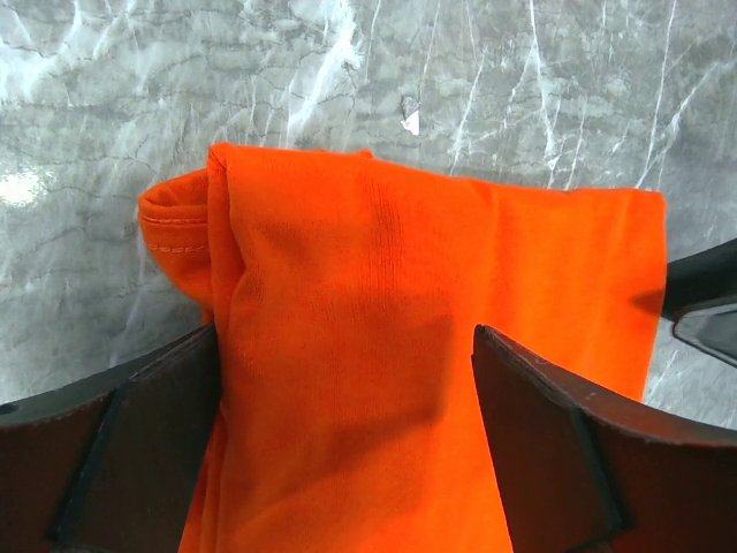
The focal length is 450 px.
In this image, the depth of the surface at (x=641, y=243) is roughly 8.7 inches.
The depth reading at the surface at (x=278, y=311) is 5.4 inches.
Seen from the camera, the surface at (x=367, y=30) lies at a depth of 6.8 inches.
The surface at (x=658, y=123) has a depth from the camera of 11.7 inches.
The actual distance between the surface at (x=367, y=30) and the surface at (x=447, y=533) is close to 7.9 inches.
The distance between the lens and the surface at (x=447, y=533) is 7.1 inches.
